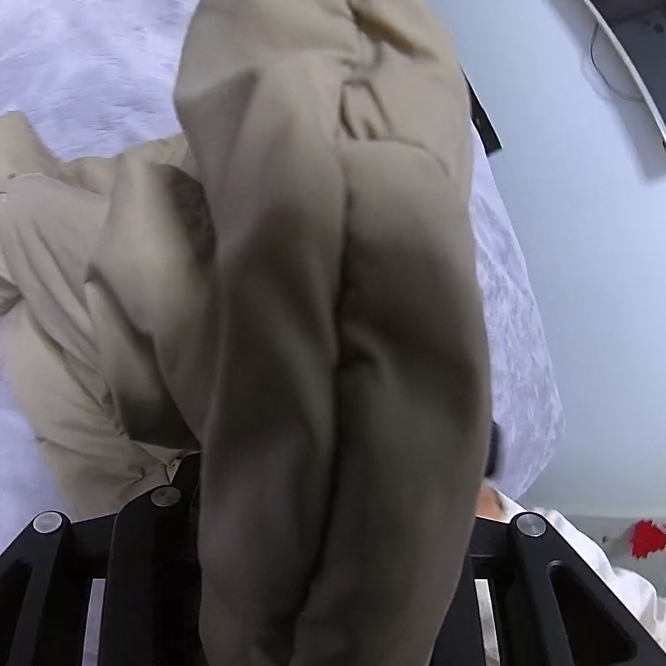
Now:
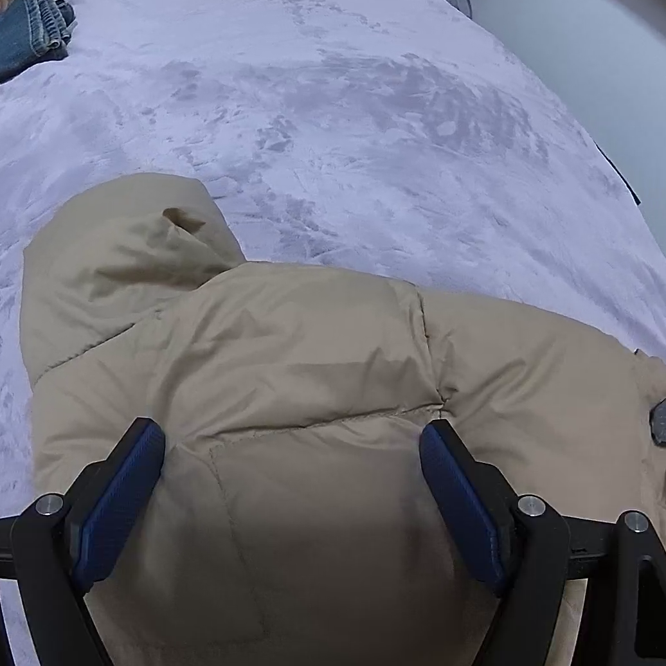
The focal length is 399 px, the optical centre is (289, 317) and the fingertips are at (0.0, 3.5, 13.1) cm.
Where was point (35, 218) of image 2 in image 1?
[58, 104]
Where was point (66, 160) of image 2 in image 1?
[77, 60]
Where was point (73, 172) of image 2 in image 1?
[87, 72]
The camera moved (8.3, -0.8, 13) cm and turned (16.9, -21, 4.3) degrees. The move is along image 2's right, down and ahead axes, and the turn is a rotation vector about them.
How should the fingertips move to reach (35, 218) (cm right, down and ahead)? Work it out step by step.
Match in image 1: (58, 104)
Lens distortion: too large to triangulate
Depth ≈ 23.3 cm
Right of the camera ≈ -17.9 cm
Down from the camera ≈ -7.0 cm
From the fingertips = (right, down, depth) − fingertips = (-17.9, -7.0, 23.3) − (0.0, 3.5, 13.1) = (-17.9, -10.5, 10.2) cm
Between the fingers? no
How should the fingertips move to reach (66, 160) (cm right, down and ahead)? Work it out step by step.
Match in image 1: (77, 60)
Lens distortion: too large to triangulate
Depth ≈ 25.9 cm
Right of the camera ≈ -17.5 cm
Down from the camera ≈ -12.3 cm
From the fingertips = (right, down, depth) − fingertips = (-17.5, -12.3, 25.9) − (0.0, 3.5, 13.1) = (-17.5, -15.8, 12.8) cm
Between the fingers? no
